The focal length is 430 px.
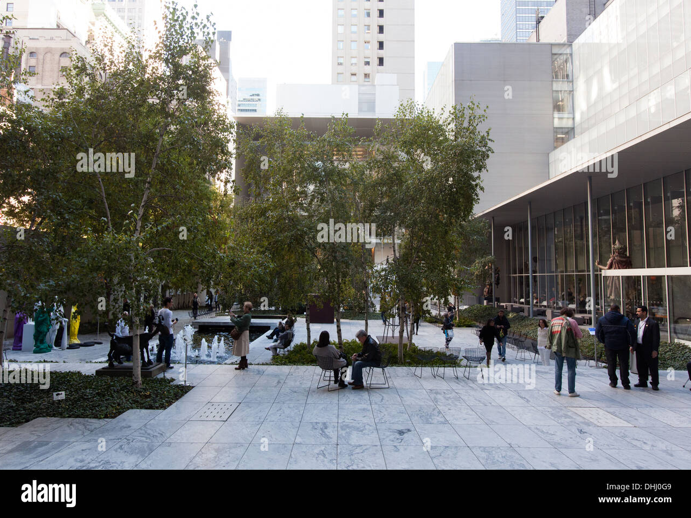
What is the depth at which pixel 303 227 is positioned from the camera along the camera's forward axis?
519 inches

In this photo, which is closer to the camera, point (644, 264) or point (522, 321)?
point (644, 264)

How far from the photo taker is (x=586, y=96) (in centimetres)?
4311

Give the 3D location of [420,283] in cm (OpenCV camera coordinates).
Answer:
(225, 74, 1294)

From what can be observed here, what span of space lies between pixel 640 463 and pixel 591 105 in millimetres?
45066

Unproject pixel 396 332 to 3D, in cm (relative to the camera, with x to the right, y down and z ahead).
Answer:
(270, 387, 2271)

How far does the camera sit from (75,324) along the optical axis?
17224 millimetres

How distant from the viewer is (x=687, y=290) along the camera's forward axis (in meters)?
14.0

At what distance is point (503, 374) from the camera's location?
12116 millimetres

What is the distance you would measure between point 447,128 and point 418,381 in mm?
8773

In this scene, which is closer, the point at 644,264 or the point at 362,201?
the point at 362,201

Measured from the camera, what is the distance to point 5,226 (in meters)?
9.82

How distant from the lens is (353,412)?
27.0 feet

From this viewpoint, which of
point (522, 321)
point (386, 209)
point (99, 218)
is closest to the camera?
point (99, 218)

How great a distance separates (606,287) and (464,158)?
1110 cm

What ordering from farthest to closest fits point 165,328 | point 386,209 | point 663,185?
point 663,185
point 386,209
point 165,328

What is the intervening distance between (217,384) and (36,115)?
6829 mm

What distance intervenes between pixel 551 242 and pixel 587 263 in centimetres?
487

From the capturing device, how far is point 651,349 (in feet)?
32.7

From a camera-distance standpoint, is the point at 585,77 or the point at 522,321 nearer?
the point at 522,321

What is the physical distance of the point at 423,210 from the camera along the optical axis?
1326 cm

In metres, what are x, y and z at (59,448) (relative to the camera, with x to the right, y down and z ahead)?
(-4.12, 2.74, 6.26)

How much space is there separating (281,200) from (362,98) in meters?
58.9
